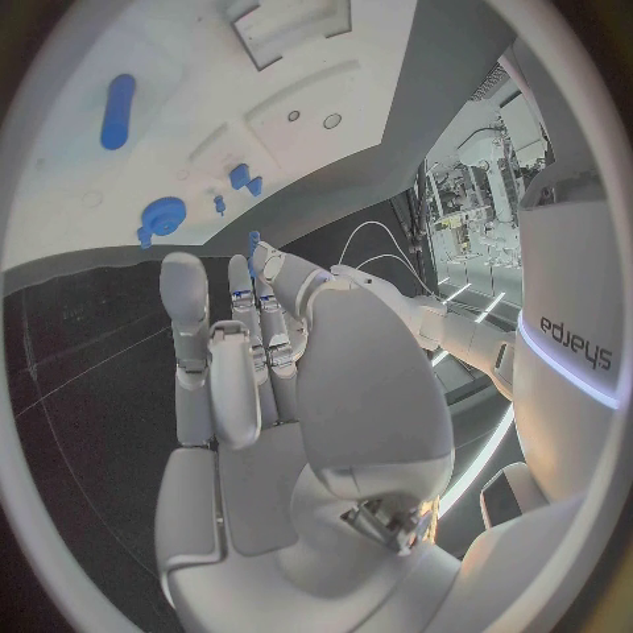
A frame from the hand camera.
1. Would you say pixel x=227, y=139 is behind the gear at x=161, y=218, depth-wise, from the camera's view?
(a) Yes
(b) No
b
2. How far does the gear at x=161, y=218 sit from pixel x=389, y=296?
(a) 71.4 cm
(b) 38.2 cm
b
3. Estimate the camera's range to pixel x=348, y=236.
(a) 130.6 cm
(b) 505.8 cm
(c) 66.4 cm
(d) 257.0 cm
c
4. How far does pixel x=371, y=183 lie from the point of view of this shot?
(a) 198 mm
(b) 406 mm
b
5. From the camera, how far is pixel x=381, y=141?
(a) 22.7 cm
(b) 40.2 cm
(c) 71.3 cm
a
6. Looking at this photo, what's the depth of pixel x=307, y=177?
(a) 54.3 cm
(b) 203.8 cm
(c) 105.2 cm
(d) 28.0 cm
d
